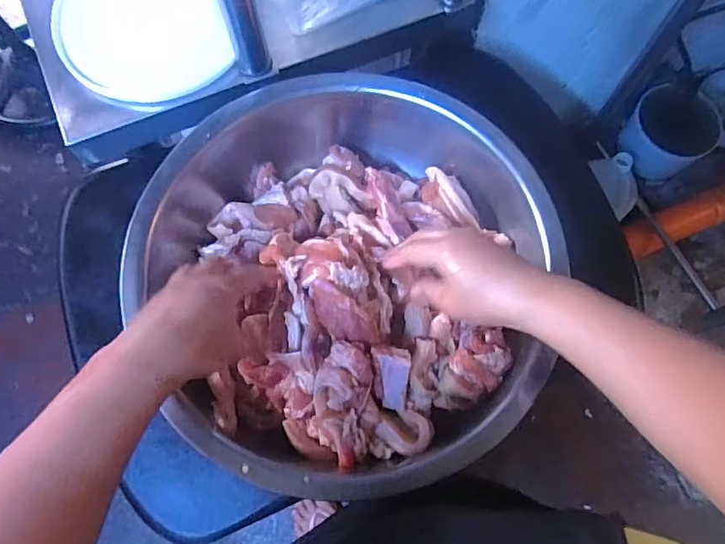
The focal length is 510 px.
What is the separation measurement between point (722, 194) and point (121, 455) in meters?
1.33

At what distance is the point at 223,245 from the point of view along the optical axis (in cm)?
53.0

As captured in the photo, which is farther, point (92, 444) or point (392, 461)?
point (392, 461)

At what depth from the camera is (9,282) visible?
49.19 inches

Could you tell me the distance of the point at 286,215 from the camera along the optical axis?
0.54m

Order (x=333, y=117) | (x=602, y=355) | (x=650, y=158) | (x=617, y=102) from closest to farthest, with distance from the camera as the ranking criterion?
1. (x=602, y=355)
2. (x=333, y=117)
3. (x=617, y=102)
4. (x=650, y=158)

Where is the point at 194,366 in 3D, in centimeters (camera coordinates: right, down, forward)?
(-11.6, 6.5, 35.5)

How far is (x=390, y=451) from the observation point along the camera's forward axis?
0.44 m

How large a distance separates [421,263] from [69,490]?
27.6cm

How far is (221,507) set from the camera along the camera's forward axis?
0.52m

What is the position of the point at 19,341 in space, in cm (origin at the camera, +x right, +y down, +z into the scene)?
(-80.4, 16.2, 121.8)

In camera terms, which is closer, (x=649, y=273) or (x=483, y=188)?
(x=483, y=188)

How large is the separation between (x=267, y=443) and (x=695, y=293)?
1.08 meters

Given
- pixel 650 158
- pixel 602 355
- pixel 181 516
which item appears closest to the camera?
pixel 602 355

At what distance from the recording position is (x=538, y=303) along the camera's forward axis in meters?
0.35

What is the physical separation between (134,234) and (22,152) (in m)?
1.26

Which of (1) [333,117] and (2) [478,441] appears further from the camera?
(1) [333,117]

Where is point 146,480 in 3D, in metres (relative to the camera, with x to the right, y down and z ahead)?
(-0.219, 0.212, 0.524)

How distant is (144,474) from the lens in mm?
525

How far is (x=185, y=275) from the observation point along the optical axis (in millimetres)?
415

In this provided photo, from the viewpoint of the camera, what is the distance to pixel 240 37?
52.8 cm

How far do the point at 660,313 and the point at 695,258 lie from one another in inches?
8.52
